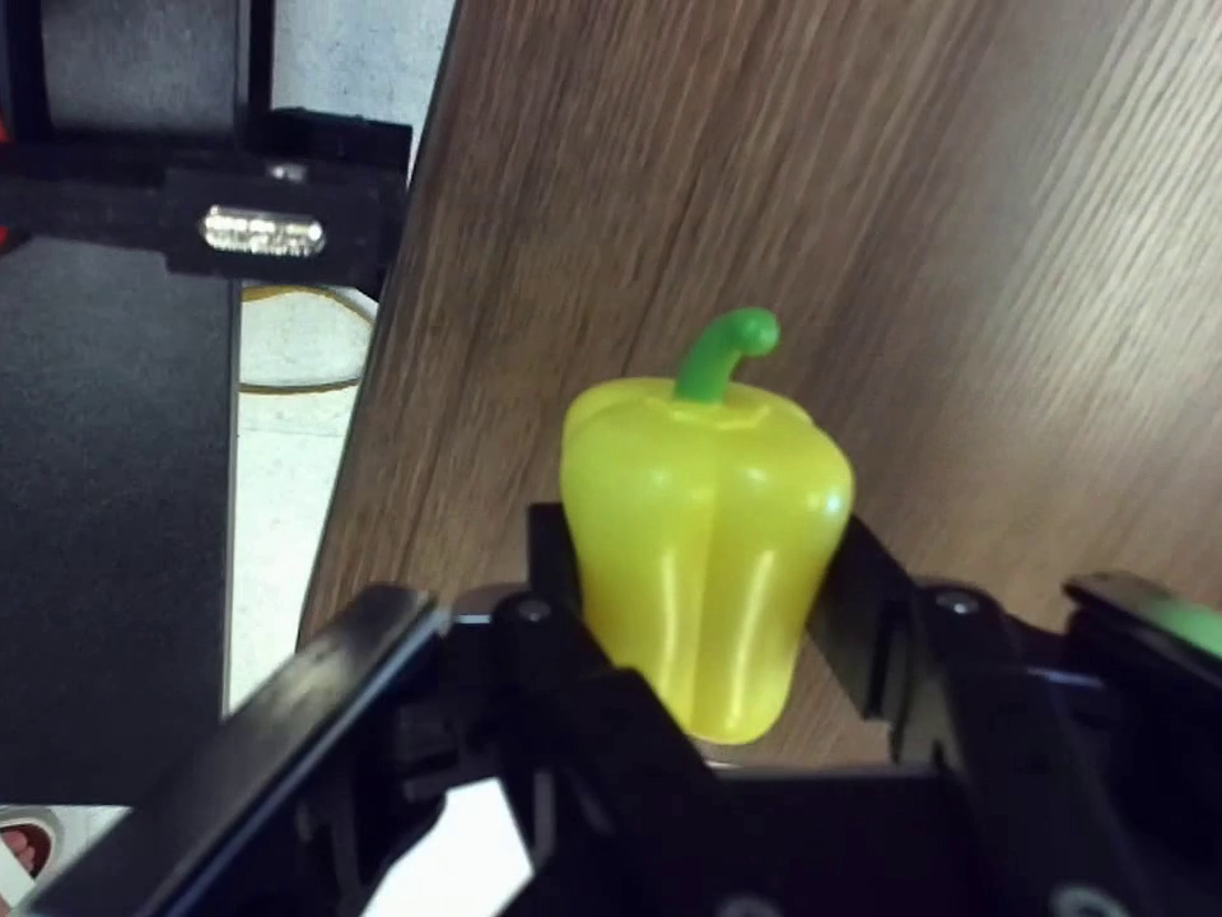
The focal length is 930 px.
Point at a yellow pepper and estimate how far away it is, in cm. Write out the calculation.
Location: (707, 475)
Endpoints: (633, 378), (790, 686)
Apparent span = sqrt((790 - 633)^2 + (686 - 378)^2) = 346 px
Real span ≈ 5.7 cm
Distance = focal length * real span / apparent span = 930 * 5.7 / 346 = 15.3 cm
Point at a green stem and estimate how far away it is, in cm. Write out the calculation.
Location: (740, 335)
Endpoints: (679, 399), (766, 311)
Apparent span = sqrt((766 - 679)^2 + (399 - 311)^2) = 124 px
Real span ≈ 1.9 cm
Distance = focal length * real span / apparent span = 930 * 1.9 / 124 = 14.2 cm
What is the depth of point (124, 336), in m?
0.198
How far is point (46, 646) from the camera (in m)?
0.227
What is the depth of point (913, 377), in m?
0.237
